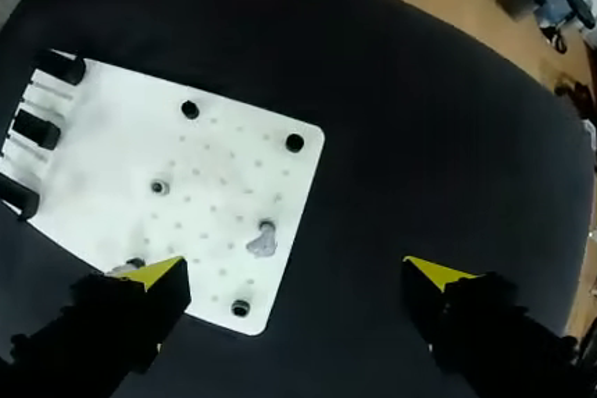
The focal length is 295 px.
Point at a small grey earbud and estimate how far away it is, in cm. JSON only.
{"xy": [261, 243], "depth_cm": 16.3}
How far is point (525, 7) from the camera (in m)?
1.19
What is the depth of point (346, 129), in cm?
22.7
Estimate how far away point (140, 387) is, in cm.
16.1
